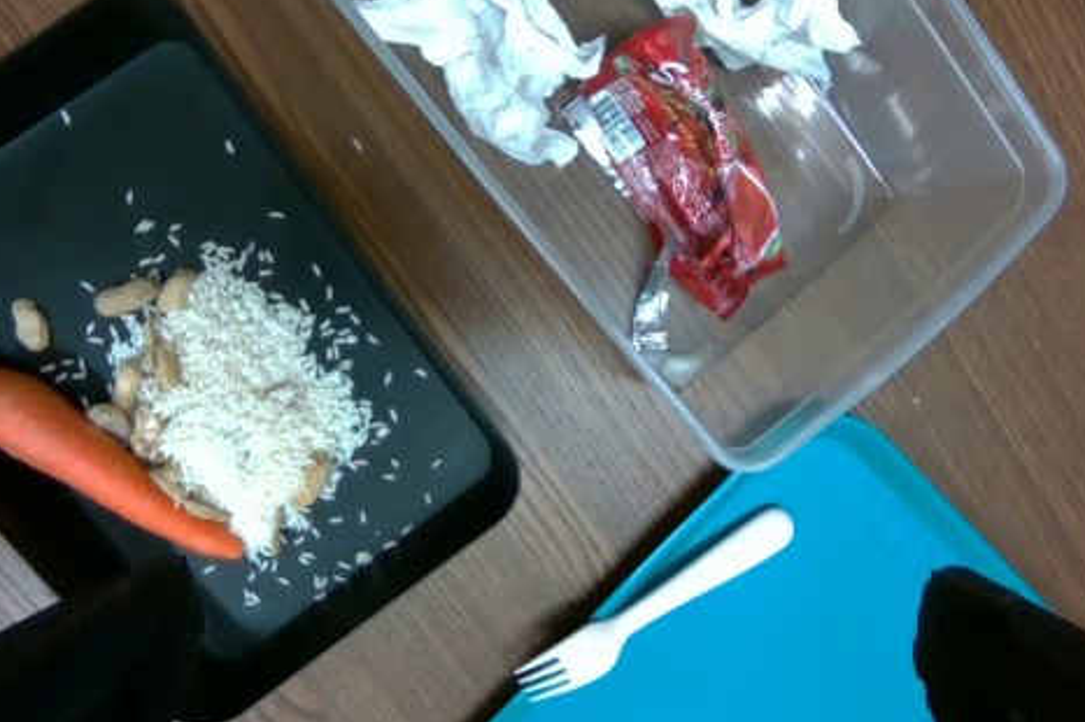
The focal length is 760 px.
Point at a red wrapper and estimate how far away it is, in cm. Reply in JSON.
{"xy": [655, 124], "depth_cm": 34.7}
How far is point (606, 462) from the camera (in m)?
0.383
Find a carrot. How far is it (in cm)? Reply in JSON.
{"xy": [17, 415], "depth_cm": 30.8}
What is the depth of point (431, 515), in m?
0.367
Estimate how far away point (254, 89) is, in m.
0.342
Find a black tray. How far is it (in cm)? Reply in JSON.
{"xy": [105, 136], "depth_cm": 33.0}
